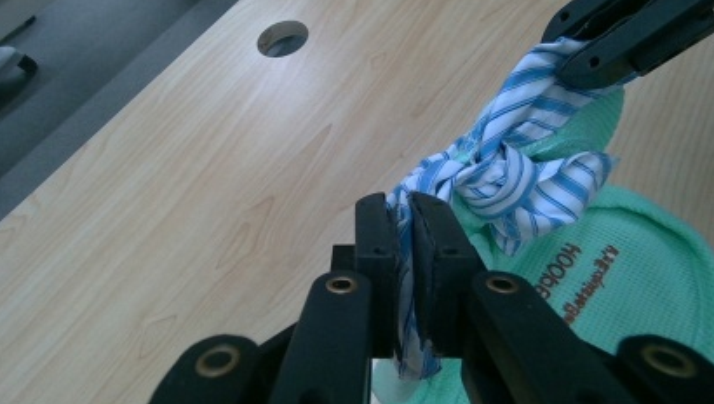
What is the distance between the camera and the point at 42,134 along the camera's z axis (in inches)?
45.31

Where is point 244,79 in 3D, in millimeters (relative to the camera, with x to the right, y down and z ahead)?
(-98, -107, 331)

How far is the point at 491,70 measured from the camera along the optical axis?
29.1cm

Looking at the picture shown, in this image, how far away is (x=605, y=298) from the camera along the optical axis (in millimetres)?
198

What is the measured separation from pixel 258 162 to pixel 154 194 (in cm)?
8.4

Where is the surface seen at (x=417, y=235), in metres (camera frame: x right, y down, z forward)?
(0.014, 0.008, 0.089)

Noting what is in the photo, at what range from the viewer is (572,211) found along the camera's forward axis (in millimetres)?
114

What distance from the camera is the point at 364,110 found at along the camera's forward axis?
0.292 m

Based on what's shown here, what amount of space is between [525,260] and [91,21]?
1.742 m

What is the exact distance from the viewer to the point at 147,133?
12.59 inches

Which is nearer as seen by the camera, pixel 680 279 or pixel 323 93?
pixel 680 279

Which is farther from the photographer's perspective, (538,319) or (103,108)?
(103,108)

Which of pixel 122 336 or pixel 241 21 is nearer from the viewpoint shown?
pixel 122 336

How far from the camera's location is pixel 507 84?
0.102 meters

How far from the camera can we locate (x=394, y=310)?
7.8 cm

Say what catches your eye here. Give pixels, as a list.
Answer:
- blue-and-white striped fabric tie [502,173]

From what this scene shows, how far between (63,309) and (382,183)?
233 mm

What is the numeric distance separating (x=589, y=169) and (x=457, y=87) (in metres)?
0.191
